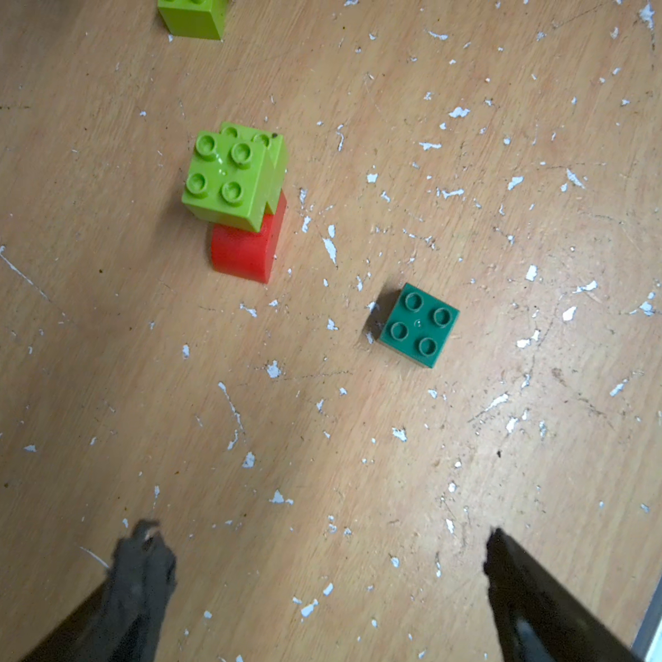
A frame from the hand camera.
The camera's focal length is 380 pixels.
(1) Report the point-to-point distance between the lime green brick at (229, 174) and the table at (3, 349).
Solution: 179mm
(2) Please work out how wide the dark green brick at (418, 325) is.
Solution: 31mm
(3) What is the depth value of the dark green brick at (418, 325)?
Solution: 196mm
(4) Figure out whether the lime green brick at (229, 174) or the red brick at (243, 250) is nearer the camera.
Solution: the lime green brick
